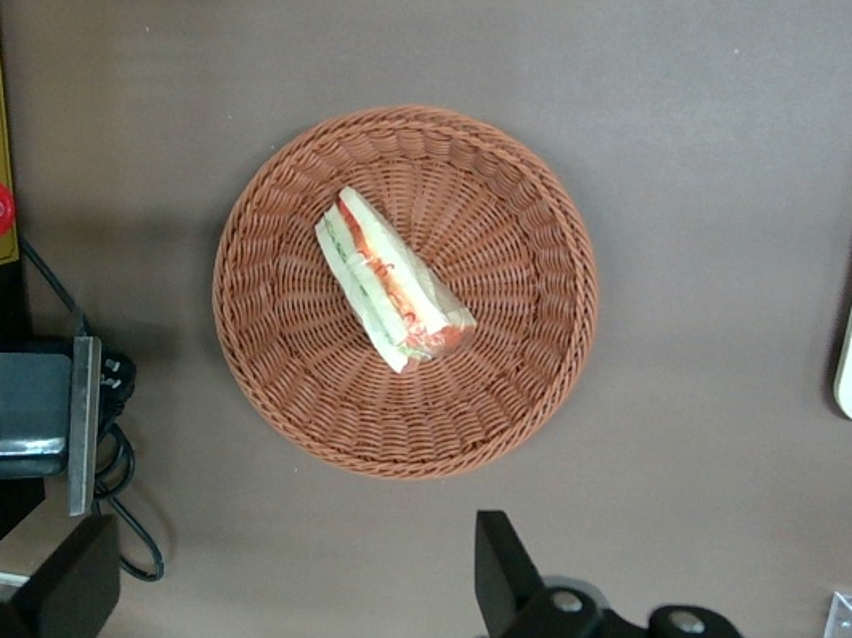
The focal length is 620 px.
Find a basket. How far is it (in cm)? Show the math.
Pixel: (469, 197)
Opposite edges: (214, 293), (596, 293)
Span in pixels = 596 − 214 = 382 px
Physical span ≈ 29.2 cm
Distance = focal length × physical span ÷ span in pixels = 620 × 29.2 ÷ 382 = 47.4 cm
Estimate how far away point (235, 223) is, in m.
0.474
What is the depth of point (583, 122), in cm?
49.6
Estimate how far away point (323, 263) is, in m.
0.512
